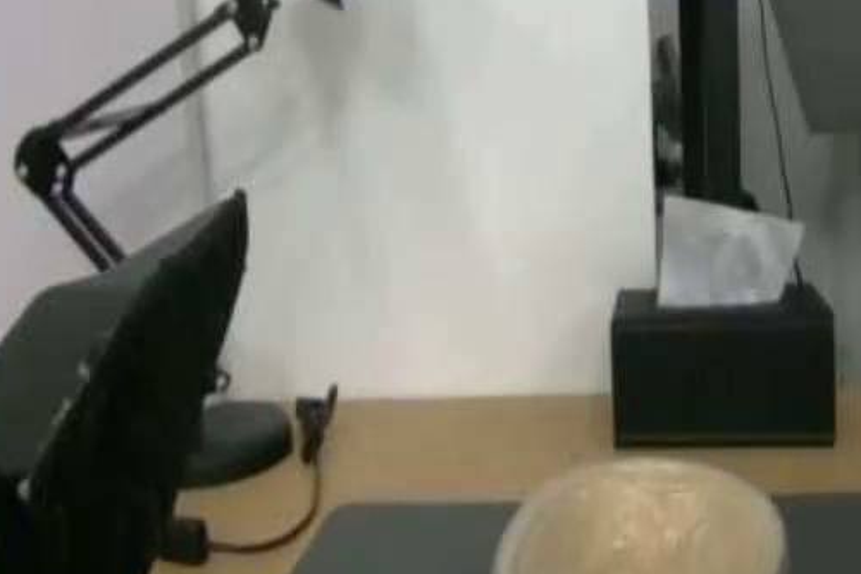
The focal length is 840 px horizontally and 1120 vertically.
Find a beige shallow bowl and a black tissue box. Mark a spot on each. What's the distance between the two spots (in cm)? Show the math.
Beige shallow bowl: at (638, 569), depth: about 52.1 cm
Black tissue box: at (741, 376), depth: about 76.5 cm
Gap in the image plane: about 14.8 cm
Depth gap = 76.5 - 52.1 = 24.4 cm
Total distance = sqrt(gap in the image plane^2 + depth gap^2) = sqrt(14.8^2 + 24.4^2) = 28.5 cm
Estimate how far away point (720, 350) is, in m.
0.766
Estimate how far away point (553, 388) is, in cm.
96.4
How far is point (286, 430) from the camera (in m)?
0.852
